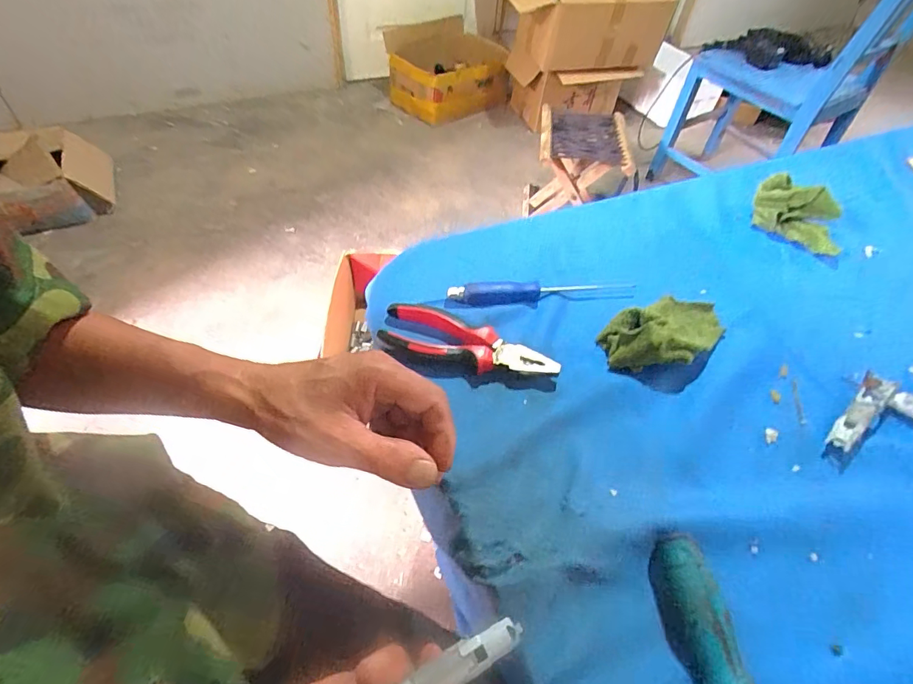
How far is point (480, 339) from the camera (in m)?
0.41
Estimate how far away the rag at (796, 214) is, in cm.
56.2
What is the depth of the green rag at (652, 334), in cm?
43.7
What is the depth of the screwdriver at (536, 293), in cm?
47.3
